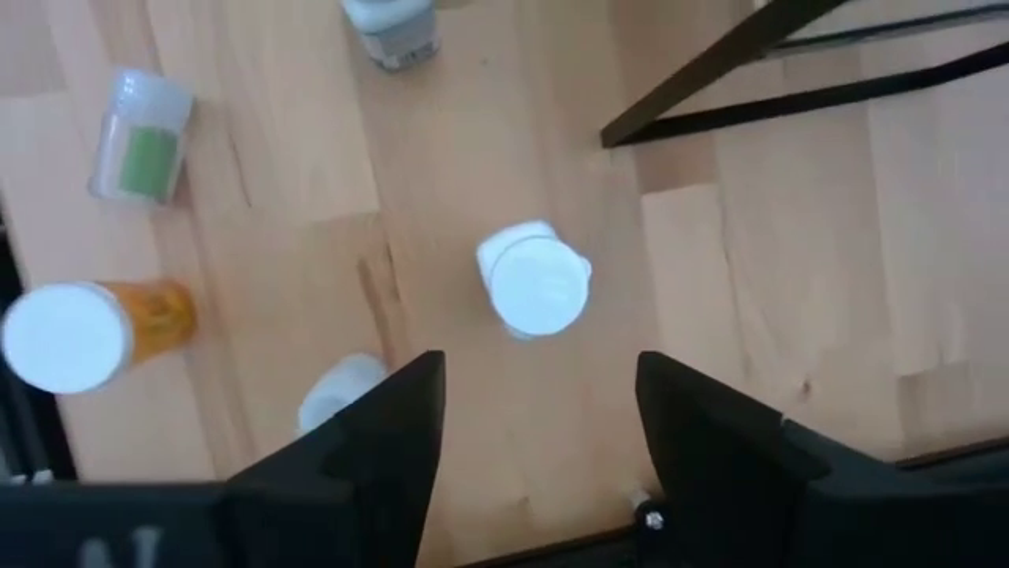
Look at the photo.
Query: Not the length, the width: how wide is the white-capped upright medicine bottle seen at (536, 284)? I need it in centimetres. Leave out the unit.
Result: 4.1
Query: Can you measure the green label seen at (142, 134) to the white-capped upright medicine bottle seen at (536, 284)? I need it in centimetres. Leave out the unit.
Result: 19.5
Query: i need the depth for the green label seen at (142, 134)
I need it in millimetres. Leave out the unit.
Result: 234
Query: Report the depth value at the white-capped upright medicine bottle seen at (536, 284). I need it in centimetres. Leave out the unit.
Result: 20.1
